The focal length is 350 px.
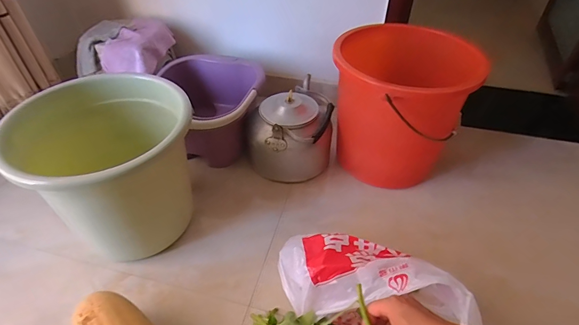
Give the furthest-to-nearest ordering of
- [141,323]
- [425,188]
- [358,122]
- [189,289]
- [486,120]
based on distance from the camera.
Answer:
1. [486,120]
2. [425,188]
3. [358,122]
4. [189,289]
5. [141,323]

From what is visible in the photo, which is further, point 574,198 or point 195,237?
point 574,198

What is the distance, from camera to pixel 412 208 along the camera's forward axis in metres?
0.965

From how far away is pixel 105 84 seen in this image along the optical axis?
802 mm

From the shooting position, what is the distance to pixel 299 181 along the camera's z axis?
1.010 meters

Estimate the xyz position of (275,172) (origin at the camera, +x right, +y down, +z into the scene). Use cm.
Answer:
(-4.0, 2.8, 98.9)

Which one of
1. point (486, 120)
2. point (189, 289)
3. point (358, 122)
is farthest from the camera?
point (486, 120)

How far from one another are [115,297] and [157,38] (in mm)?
819

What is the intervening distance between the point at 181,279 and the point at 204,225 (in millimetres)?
166

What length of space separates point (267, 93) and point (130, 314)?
82.0 cm

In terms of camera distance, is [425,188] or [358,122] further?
[425,188]

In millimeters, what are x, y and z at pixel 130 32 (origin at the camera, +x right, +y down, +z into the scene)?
(-487, -400, 1073)

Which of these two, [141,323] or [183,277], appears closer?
[141,323]

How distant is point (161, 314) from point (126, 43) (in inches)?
30.95

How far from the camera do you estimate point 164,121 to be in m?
0.941

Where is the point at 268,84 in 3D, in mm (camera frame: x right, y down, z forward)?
(-74, -272, 1227)

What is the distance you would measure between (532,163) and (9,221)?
4.955 ft

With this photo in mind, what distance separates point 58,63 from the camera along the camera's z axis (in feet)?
4.530

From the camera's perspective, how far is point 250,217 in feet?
3.087

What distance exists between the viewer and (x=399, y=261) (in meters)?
0.623

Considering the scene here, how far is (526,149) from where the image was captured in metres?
1.127

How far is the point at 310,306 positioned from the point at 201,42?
989 mm

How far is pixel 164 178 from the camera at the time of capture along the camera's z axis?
2.521 ft
